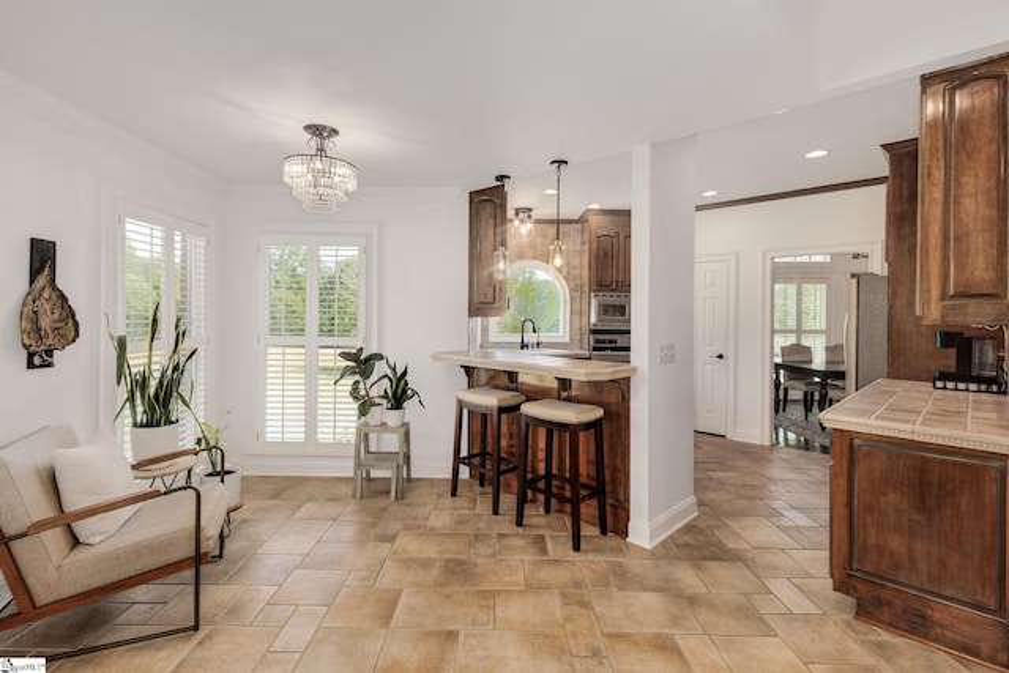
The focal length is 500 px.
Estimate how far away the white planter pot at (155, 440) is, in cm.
296.7
